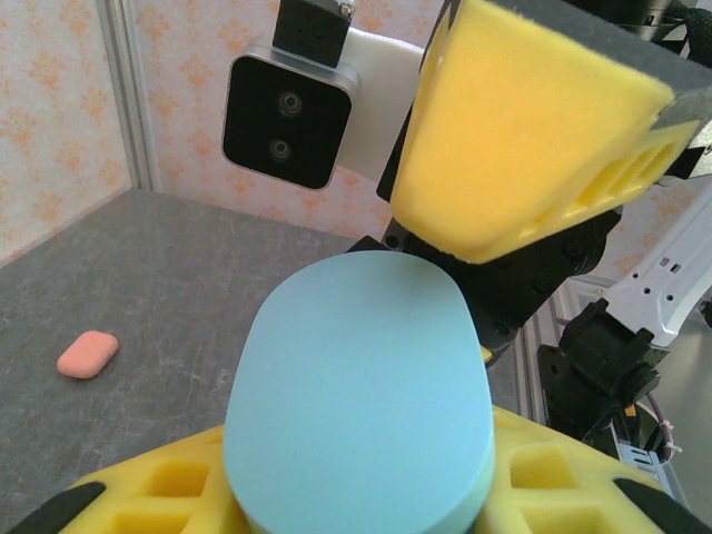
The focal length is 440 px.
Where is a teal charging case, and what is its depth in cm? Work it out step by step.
Location: (359, 427)
Endpoints: (231, 392), (488, 392)
Apparent span = 488 − 231 = 257 px
Actual span ≈ 3.6 cm
Depth = focal length × actual span / apparent span = 440 × 3.6 / 257 = 6.2 cm
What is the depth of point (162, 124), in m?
0.791
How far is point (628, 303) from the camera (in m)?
0.415
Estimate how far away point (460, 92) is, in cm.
6.0
